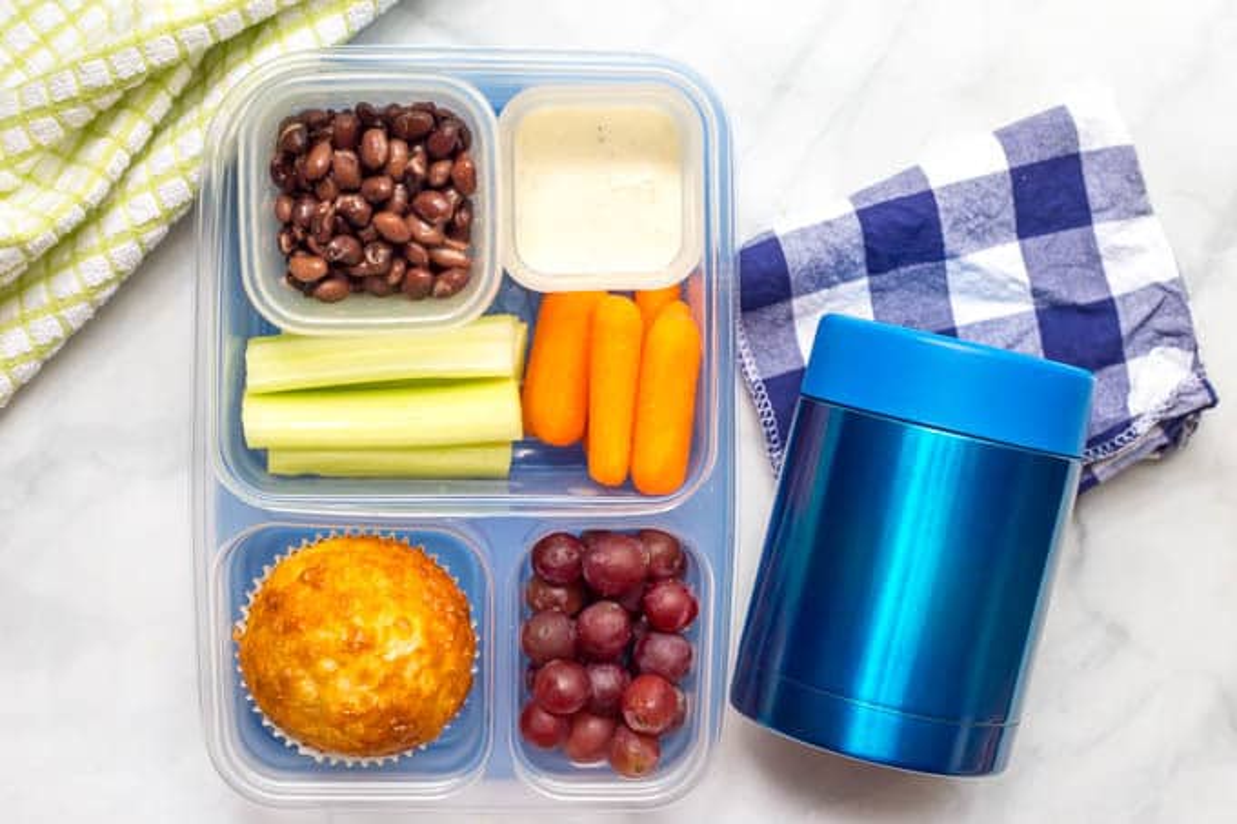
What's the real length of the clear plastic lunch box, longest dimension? 238 mm
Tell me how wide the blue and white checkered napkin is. 139 mm
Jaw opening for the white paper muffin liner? 74 mm
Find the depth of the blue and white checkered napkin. 660 mm
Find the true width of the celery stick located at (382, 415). 17 mm
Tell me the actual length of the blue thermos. 124 mm
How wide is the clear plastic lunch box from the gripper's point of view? 170 mm
